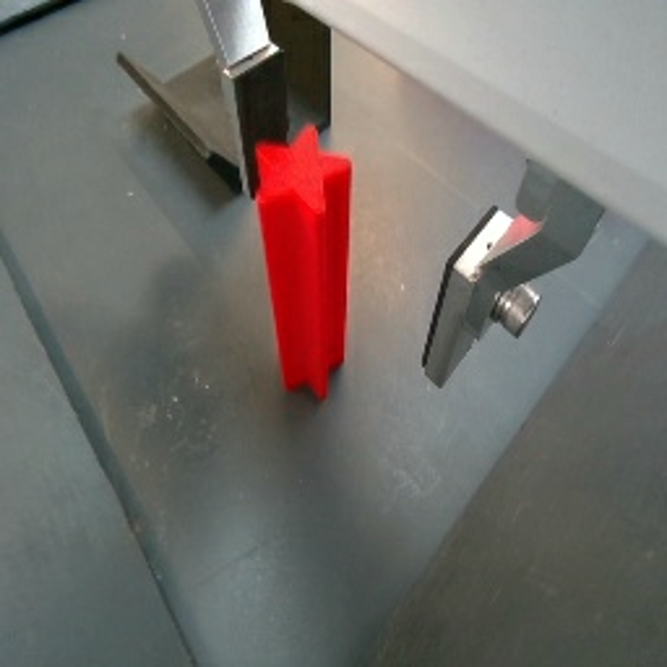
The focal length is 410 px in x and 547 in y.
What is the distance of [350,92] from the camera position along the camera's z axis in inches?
13.12

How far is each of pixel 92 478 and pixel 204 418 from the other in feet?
0.177

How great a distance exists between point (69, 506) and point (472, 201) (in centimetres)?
26.4

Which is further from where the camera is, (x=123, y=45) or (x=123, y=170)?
(x=123, y=45)

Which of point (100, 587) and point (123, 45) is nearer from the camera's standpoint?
point (100, 587)

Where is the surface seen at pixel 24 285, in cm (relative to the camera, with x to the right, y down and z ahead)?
(-18.8, -2.2, 25.1)

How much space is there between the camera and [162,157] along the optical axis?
0.301m

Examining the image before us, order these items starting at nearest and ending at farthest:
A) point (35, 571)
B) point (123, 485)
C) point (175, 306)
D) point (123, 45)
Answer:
point (35, 571), point (123, 485), point (175, 306), point (123, 45)

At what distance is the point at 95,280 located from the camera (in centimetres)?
25.2

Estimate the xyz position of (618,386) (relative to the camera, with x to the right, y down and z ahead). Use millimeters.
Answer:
(130, 18, 179)

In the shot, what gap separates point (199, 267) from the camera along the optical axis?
255mm

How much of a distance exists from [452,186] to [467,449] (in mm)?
146

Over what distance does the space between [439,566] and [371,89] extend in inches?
10.95

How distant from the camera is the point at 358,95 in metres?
0.331

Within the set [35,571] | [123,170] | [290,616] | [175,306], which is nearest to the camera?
[35,571]

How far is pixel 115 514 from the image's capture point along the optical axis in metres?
0.177

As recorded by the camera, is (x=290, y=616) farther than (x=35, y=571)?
Yes

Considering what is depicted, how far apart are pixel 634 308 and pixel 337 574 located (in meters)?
0.183

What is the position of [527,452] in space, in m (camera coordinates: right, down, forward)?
(0.092, 0.041, 0.184)

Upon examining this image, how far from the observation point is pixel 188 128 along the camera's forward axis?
254 millimetres

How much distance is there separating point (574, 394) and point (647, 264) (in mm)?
92

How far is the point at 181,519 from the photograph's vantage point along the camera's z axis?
190mm

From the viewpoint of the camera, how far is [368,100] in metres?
0.328
